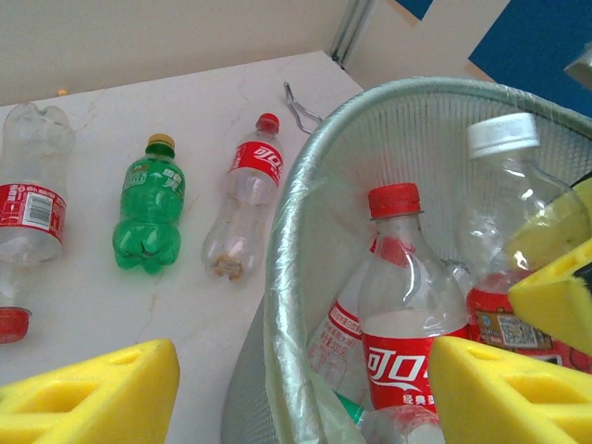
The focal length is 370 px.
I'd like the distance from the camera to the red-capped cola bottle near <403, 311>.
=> 0.199m
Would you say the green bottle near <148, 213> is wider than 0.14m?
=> no
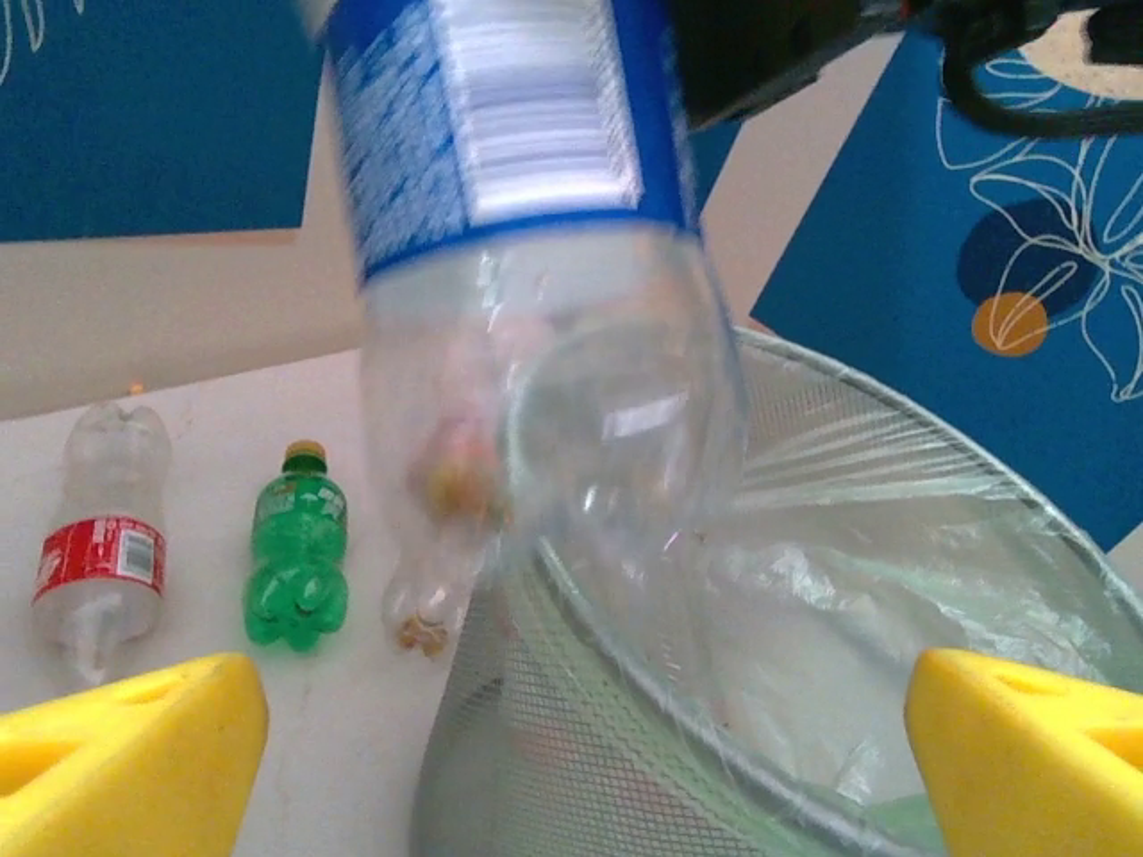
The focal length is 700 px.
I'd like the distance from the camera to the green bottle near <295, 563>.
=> 0.426m
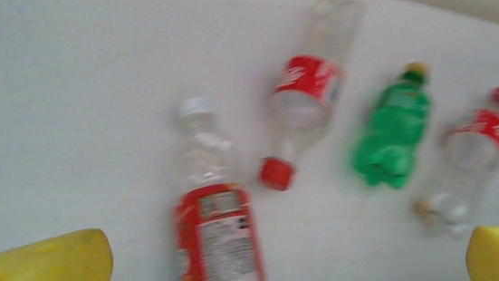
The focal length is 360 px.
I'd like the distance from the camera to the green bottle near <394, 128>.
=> 0.360m
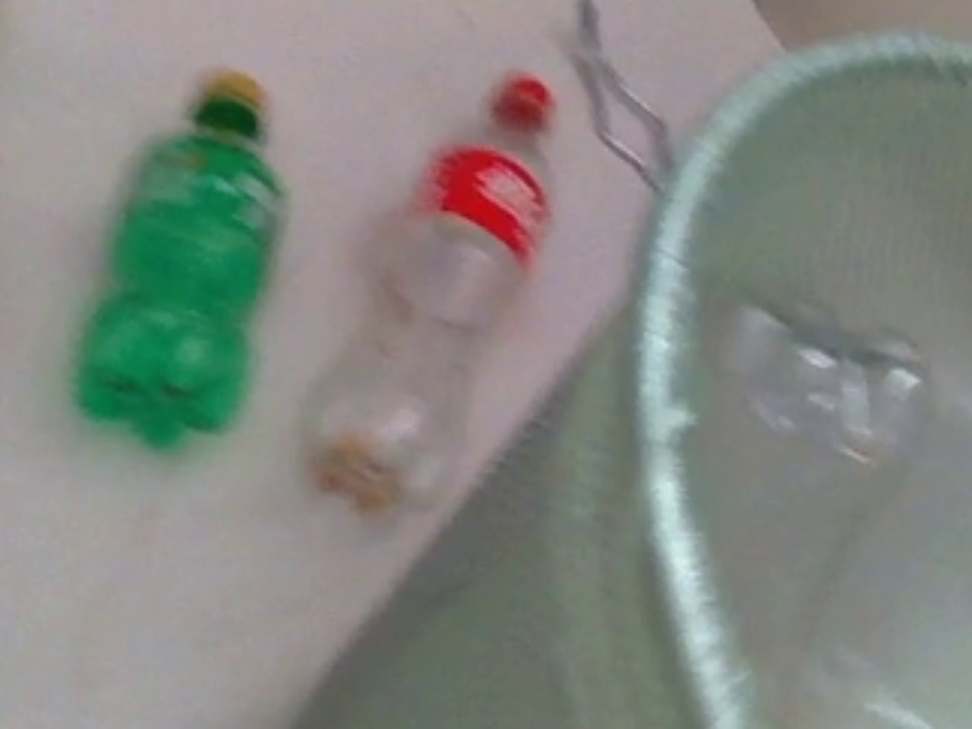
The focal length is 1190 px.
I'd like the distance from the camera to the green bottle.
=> 0.412m
